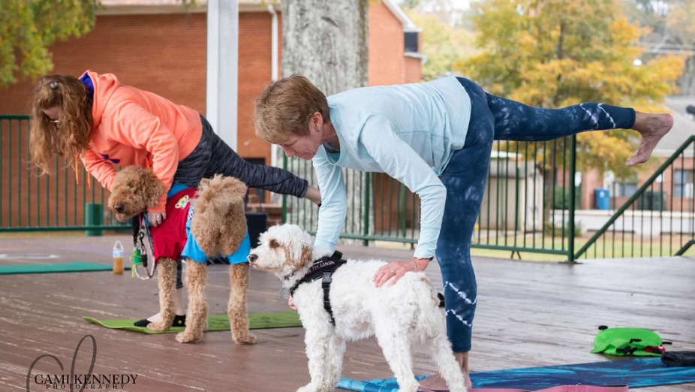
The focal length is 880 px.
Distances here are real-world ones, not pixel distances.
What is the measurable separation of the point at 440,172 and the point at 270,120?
0.75 meters

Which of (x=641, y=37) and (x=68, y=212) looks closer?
(x=68, y=212)

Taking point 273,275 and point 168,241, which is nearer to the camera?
point 168,241

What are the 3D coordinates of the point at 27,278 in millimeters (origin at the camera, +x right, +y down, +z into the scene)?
(-2742, 704, 7562)

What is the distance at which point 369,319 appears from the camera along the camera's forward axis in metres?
3.19

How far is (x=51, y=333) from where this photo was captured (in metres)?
4.82

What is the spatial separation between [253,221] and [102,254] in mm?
2516

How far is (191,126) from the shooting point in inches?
197

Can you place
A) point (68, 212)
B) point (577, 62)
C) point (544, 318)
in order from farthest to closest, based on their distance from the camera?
point (577, 62) → point (68, 212) → point (544, 318)

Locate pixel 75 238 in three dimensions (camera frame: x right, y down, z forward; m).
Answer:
(-3.95, 0.62, 12.83)

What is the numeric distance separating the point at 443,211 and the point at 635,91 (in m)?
26.3

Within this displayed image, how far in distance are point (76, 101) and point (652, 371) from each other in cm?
315

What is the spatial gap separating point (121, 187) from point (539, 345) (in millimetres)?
2331

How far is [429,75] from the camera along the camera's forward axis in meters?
48.7

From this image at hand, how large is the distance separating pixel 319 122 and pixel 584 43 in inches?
1064

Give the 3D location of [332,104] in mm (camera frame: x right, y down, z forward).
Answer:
(-56, -335, 3217)

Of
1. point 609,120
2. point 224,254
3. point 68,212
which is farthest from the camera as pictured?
point 68,212

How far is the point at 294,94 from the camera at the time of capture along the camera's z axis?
3.11 metres

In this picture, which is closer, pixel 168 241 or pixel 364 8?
pixel 168 241

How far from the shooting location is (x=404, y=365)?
3025mm

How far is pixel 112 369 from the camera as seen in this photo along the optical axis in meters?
3.89

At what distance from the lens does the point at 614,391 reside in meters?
3.25

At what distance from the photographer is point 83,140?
4727 mm
